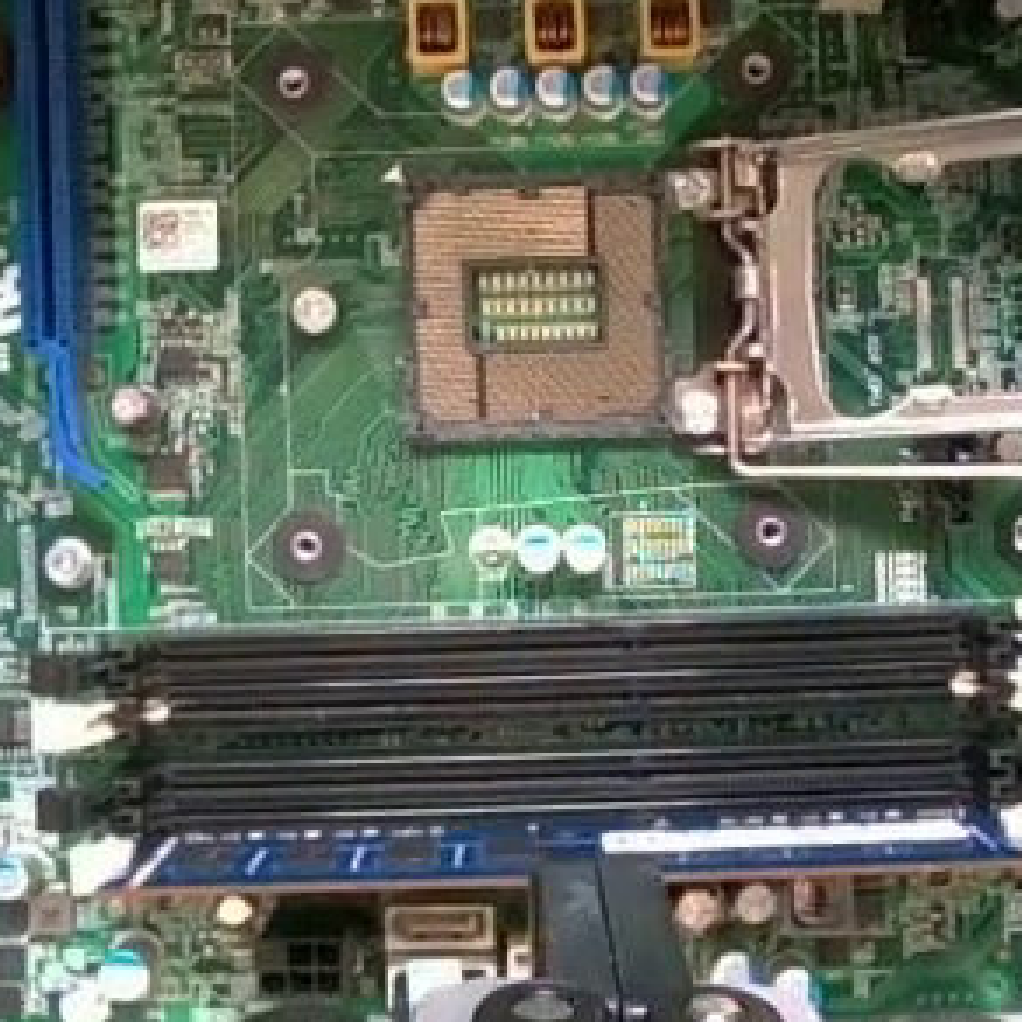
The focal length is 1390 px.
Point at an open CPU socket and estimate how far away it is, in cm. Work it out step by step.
Pixel: (516, 309)
Opposite edges: (539, 183), (539, 435)
Apparent size = 435 − 183 = 252 px
Physical size ≈ 4.1 cm
Depth = focal length × physical size ÷ apparent size = 1390 × 4.1 ÷ 252 = 22.6 cm
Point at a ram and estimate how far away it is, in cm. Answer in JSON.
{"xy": [432, 852], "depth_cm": 20.9}
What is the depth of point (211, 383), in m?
0.22
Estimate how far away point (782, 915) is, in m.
0.22
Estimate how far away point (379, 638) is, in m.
0.22
